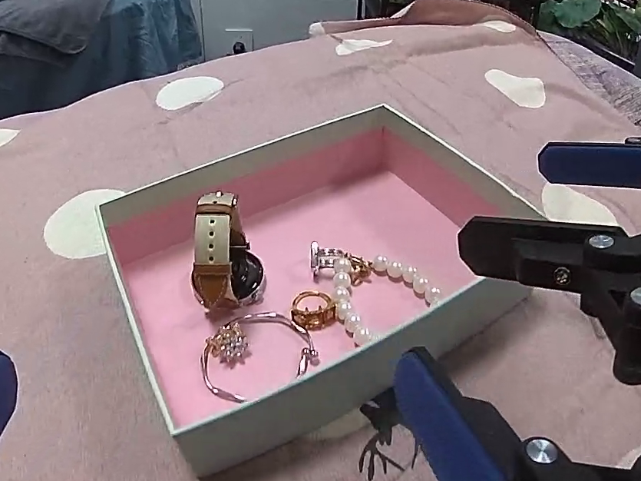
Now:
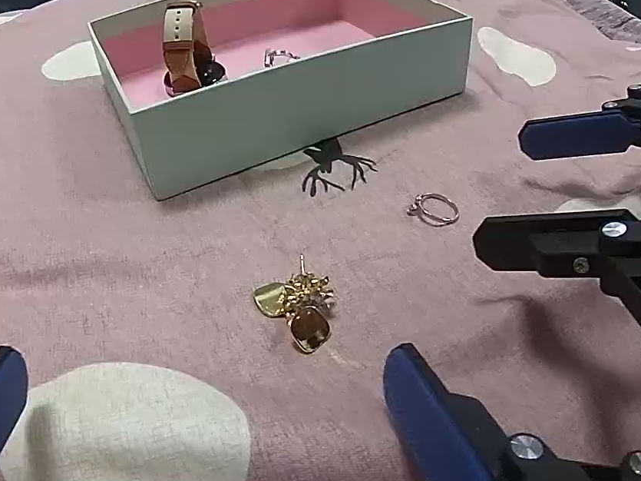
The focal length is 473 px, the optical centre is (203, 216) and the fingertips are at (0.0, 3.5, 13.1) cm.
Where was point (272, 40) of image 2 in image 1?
[311, 206]
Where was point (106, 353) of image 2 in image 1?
out of view
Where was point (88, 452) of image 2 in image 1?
out of view
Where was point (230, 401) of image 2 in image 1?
out of view
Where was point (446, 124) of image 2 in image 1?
[513, 355]
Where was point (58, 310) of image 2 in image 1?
out of view
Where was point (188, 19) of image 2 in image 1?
[224, 231]
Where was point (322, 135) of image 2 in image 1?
[380, 387]
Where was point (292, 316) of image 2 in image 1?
out of view
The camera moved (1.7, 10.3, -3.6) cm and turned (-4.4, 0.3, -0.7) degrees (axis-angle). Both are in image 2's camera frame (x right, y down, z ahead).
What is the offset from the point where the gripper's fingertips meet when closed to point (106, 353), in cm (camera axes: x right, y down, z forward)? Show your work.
Match in image 1: out of view, so can't triangulate
Depth ≈ 14.9 cm
Right of the camera ≈ -3.2 cm
Down from the camera ≈ 4.5 cm
Offset = (right, down, depth) - fingertips = (-3.2, 4.5, 14.9) - (0.0, 3.5, 13.1) = (-3.2, 1.0, 1.8) cm
Between the fingers? no
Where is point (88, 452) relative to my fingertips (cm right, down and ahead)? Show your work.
Match in image 1: out of view, so can't triangulate
Depth ≈ 11.1 cm
Right of the camera ≈ -3.0 cm
Down from the camera ≈ 6.2 cm
Offset = (right, down, depth) - fingertips = (-3.0, 6.2, 11.1) - (0.0, 3.5, 13.1) = (-3.0, 2.7, -2.0) cm
Between the fingers? no
